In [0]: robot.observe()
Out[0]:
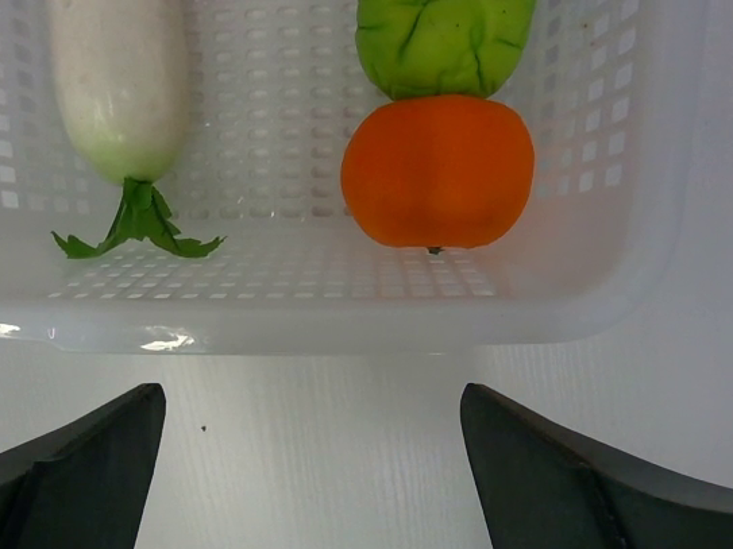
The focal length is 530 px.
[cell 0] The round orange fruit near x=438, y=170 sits 10.0 centimeters from the gripper's fingertips.
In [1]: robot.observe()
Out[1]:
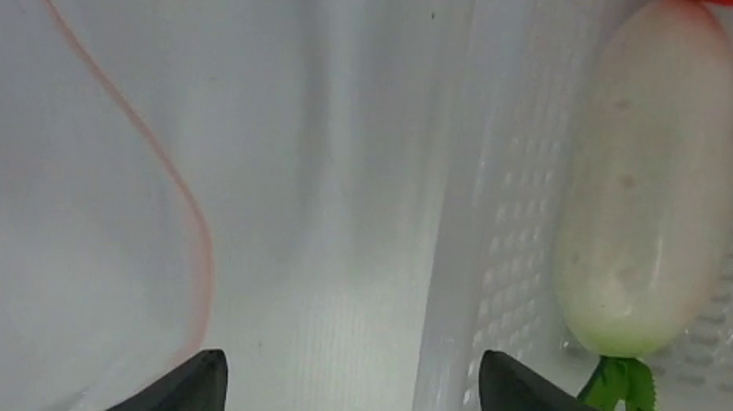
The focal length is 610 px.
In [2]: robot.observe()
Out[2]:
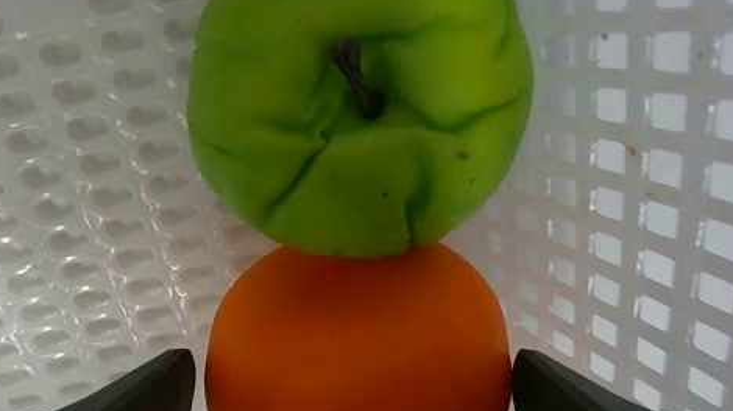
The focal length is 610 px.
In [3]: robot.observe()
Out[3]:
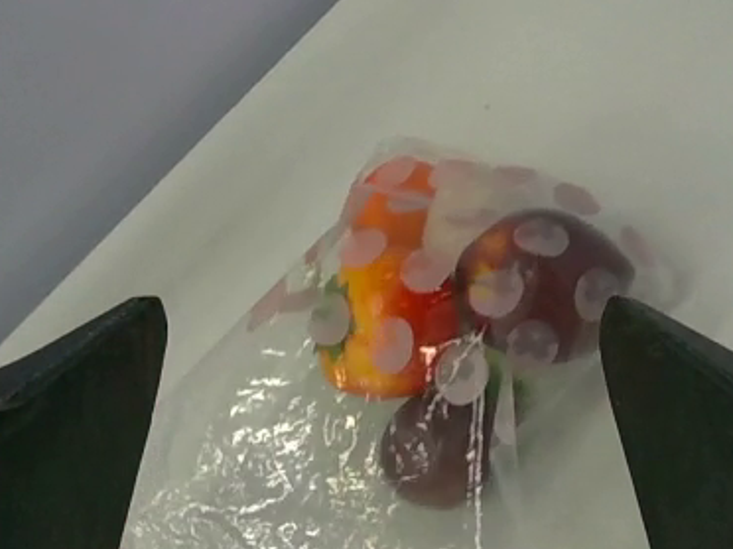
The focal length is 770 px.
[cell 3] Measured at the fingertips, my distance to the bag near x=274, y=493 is 36.9 centimeters.
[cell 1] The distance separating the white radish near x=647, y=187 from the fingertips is 12.3 centimeters.
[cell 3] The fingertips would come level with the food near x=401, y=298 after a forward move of 15.0 centimeters.
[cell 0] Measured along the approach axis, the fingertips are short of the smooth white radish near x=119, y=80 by 13.1 centimeters.
